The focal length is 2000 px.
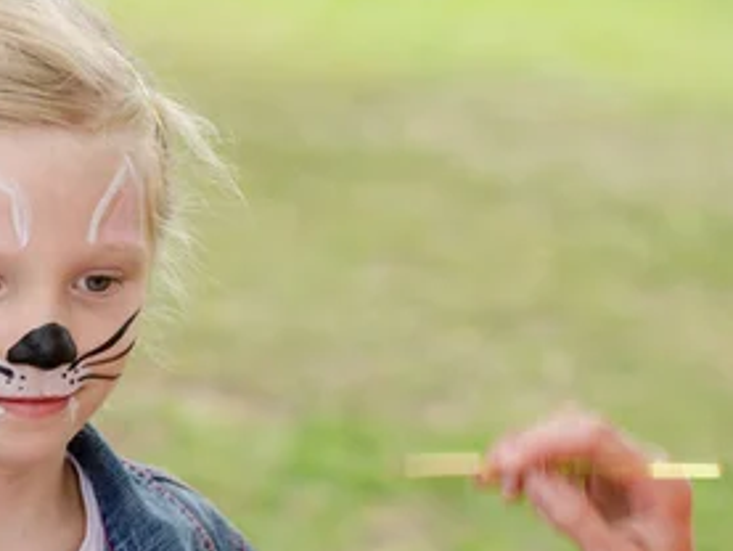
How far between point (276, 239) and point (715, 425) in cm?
250

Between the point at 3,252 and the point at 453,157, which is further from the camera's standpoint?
the point at 453,157

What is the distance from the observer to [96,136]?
178 centimetres

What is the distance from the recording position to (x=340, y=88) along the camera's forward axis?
11921 mm

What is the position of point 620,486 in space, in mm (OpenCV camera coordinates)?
(244, 202, 1939)

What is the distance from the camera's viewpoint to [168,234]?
6.49 ft

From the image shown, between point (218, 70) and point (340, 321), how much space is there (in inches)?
189

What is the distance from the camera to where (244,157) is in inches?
393

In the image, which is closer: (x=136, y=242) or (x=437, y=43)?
(x=136, y=242)

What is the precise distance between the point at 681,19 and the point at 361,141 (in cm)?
579

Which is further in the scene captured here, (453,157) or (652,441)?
(453,157)

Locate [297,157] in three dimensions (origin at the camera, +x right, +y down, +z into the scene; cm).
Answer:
(-35, -59, 1011)

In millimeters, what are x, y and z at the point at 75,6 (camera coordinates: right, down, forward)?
(-282, -261, 1937)

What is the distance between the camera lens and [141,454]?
5.83 metres

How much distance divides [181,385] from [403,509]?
1.19 metres

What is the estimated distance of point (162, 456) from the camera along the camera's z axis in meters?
5.80

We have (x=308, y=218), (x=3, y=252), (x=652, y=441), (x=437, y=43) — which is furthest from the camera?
(x=437, y=43)

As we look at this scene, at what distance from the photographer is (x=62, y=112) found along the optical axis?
1765 mm

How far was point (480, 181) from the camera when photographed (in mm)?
9885

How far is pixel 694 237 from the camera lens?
920cm

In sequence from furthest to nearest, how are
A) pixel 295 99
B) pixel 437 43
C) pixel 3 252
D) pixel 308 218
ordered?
pixel 437 43 > pixel 295 99 > pixel 308 218 > pixel 3 252

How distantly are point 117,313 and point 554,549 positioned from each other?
3.88 metres

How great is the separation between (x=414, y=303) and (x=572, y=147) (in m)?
3.27
